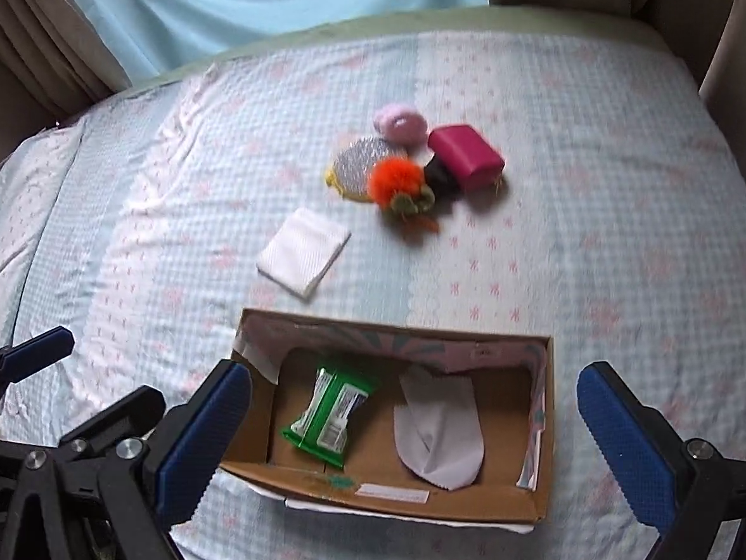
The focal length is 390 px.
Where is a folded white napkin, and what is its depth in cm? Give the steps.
Pixel: (304, 251)
Edges: (278, 284), (327, 216)
Span in pixels = √((327 − 278)² + (284 − 216)²) = 84 px
Actual span ≈ 11.6 cm
Depth = focal length × actual span / span in pixels = 390 × 11.6 / 84 = 53.9 cm
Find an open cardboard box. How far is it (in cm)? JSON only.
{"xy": [347, 494], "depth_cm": 30.0}
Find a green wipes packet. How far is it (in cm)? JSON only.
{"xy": [331, 415], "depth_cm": 38.1}
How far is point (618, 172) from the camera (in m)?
0.492
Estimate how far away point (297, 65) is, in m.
0.698
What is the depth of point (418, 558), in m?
0.324
